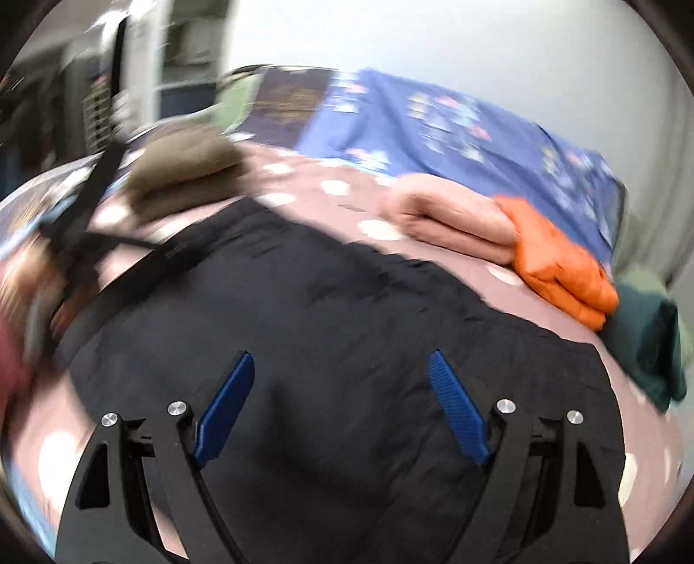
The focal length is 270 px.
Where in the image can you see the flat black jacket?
(325, 326)

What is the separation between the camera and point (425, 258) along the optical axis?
1.171 feet

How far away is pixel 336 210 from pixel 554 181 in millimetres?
971

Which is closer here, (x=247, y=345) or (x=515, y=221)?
(x=247, y=345)

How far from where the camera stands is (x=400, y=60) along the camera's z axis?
35.54 inches

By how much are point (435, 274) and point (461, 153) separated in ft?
2.92

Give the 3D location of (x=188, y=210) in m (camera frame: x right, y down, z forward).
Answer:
(-0.282, -0.133, 0.417)

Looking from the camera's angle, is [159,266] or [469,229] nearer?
[159,266]

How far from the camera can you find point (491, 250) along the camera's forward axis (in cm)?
38.4

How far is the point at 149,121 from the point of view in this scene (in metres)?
1.94

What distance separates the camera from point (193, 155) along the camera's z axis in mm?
371

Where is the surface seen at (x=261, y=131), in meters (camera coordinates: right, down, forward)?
(-0.389, -0.729, 1.094)

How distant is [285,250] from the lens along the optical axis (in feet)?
0.77

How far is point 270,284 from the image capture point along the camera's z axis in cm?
20.9

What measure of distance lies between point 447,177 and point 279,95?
89.6 cm

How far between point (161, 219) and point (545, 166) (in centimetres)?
125.9

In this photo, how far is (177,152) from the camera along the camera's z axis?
371mm

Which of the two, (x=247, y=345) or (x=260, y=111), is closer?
(x=247, y=345)
